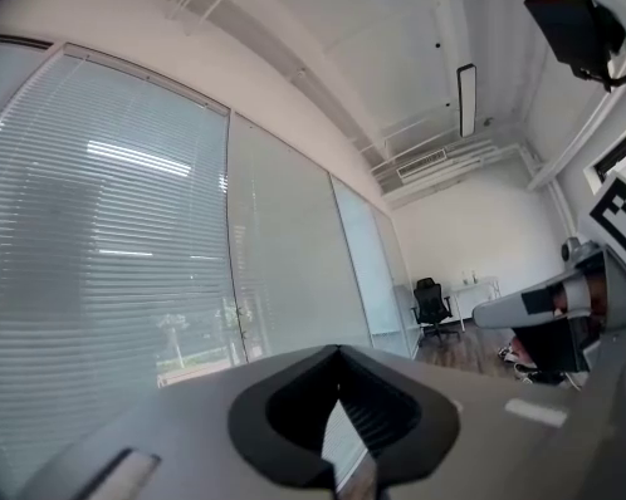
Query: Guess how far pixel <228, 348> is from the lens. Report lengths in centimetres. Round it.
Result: 57 cm
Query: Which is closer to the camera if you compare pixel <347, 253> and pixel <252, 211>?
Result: pixel <252, 211>
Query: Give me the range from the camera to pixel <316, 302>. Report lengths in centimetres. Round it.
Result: 98 cm
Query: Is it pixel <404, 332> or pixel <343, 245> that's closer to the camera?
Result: pixel <343, 245>
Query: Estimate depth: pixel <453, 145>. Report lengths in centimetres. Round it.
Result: 222 cm
